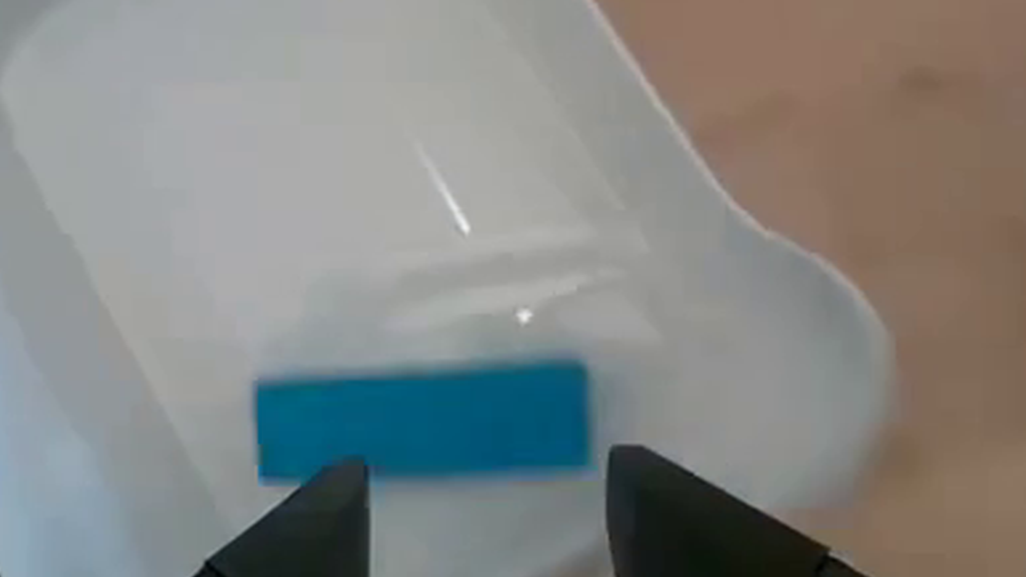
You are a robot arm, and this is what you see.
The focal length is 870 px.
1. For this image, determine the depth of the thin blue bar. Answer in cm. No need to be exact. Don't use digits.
nineteen centimetres
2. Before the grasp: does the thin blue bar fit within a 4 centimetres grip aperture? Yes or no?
yes
